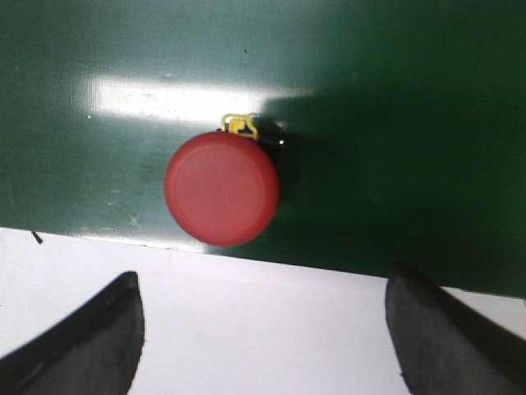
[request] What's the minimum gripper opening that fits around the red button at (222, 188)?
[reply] Around 38 mm across.
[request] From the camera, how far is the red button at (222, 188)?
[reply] It's roughly 132 mm from the lens.
